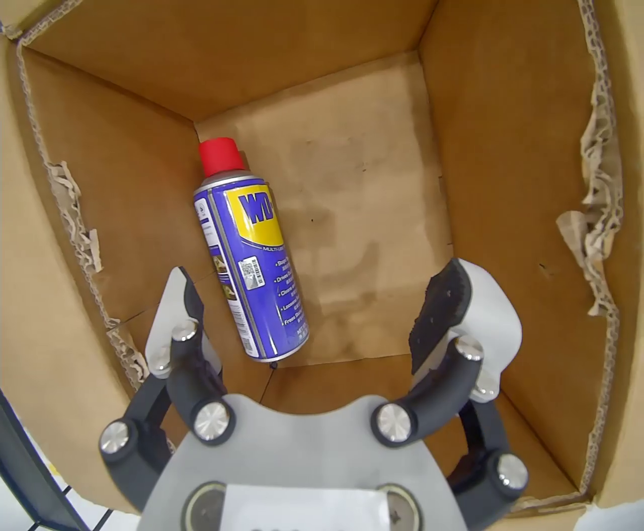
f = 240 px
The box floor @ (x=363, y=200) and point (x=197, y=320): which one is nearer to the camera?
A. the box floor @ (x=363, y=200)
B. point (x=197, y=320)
B
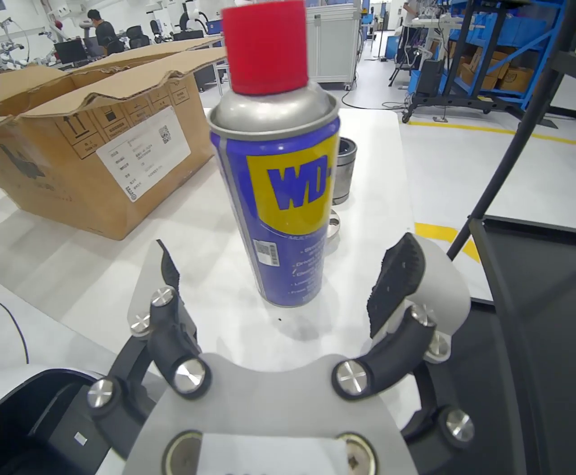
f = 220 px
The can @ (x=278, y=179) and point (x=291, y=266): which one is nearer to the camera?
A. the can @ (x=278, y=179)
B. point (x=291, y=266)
A
